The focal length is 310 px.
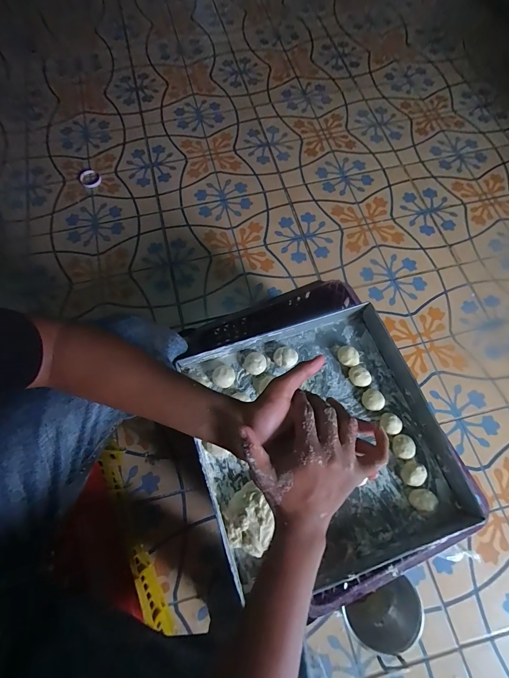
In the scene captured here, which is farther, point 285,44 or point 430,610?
point 285,44

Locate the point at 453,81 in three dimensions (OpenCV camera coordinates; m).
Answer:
(0.857, -1.111, 1.443)

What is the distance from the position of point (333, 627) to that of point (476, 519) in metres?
0.468

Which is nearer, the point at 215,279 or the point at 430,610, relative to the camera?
the point at 430,610

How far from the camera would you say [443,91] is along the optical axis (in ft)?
4.639

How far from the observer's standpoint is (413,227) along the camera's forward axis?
1.176 meters

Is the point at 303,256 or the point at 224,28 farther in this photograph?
the point at 224,28

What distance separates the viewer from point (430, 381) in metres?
0.963

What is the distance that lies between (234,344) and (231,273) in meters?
0.506

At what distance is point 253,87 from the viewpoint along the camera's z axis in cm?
139.1

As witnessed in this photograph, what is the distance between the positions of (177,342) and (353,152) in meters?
1.174

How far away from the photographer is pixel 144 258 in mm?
1114

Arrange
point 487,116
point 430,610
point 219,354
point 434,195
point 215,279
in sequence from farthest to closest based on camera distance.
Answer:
point 487,116
point 434,195
point 215,279
point 430,610
point 219,354

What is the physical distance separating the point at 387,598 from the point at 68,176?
178.2 cm

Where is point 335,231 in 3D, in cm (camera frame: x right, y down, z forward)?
(29.0, -38.6, 116.4)

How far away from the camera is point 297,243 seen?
1.143m

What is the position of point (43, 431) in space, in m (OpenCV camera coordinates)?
(-0.280, 0.125, 0.391)

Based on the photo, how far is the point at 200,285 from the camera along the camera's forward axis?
1068 mm

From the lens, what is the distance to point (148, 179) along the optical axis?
4.015 feet

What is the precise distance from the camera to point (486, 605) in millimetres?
751

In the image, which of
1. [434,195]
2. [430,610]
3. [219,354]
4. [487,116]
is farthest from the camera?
[487,116]

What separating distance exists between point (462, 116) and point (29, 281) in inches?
71.72

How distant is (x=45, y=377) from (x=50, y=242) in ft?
3.437
